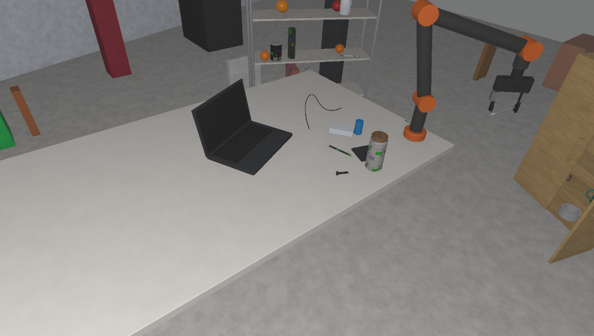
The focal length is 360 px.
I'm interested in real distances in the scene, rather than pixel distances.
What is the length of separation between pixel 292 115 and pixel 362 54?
112.2 cm

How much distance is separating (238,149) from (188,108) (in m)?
0.425

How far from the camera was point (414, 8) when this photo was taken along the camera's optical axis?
48.20 inches

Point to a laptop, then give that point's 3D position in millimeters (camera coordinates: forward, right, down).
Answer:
(236,131), at (1478, -246, -147)

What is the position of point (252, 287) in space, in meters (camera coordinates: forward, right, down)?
(1.648, -0.202, 0.542)

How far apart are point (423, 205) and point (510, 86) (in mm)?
907

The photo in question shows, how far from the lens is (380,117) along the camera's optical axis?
1.645 m

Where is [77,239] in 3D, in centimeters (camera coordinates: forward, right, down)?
(103.1, -62.3, 20.2)

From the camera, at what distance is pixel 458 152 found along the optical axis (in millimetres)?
2573

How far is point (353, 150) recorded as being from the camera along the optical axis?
4.664 ft

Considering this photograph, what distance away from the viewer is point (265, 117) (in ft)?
5.266

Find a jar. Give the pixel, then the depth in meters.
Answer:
[376, 150], 1.269 meters

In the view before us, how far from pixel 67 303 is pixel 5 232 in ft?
1.164

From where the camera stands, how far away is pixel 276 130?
1504 millimetres

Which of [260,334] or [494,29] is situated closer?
[494,29]

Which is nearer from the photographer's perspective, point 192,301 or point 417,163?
point 192,301

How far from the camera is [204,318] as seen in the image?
4.998 ft

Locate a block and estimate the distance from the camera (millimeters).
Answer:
[342,130], 1504 millimeters

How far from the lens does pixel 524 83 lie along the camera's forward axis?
1376 mm

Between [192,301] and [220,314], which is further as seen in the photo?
[220,314]
